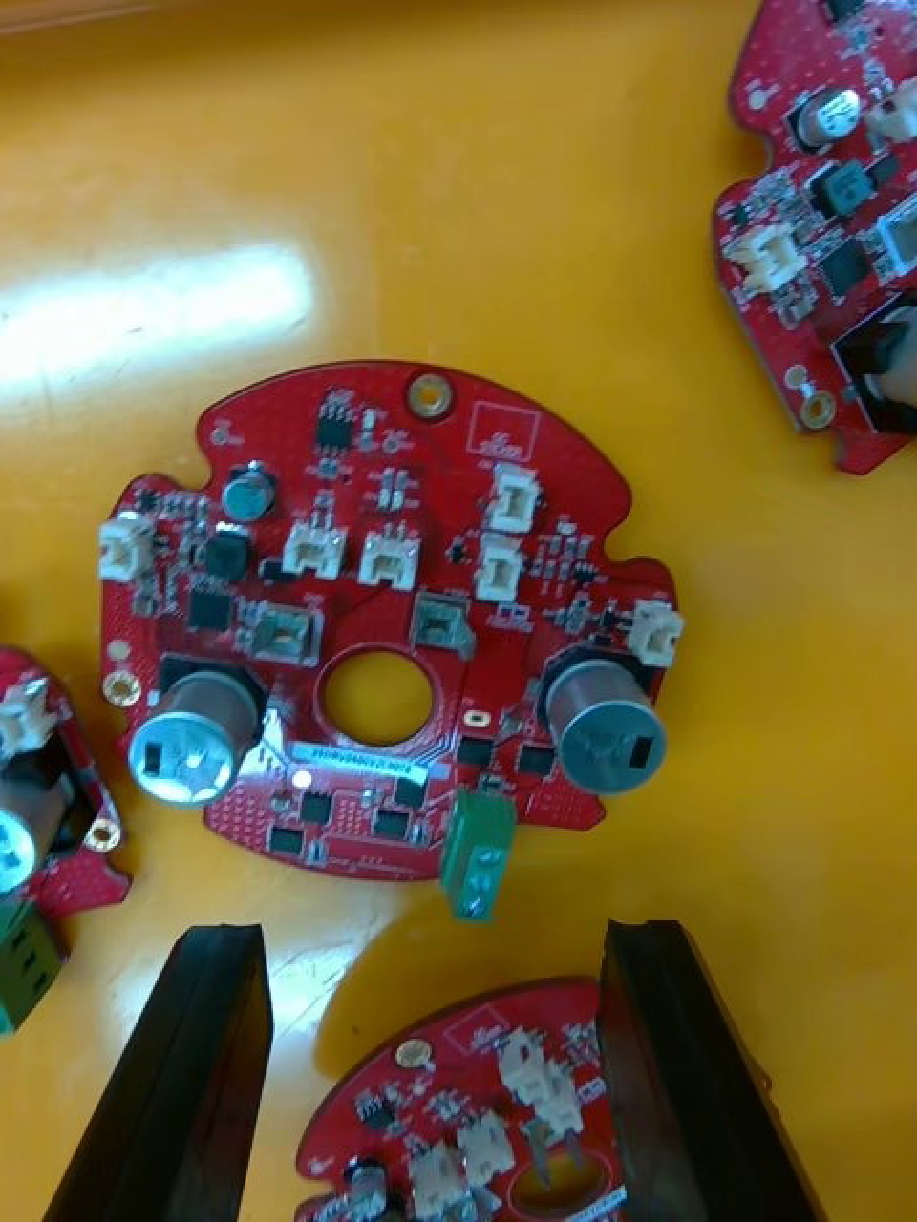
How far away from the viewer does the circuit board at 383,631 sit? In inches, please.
It's about 4.7 inches away.
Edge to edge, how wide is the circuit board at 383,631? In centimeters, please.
I'd say 9.1 centimeters.
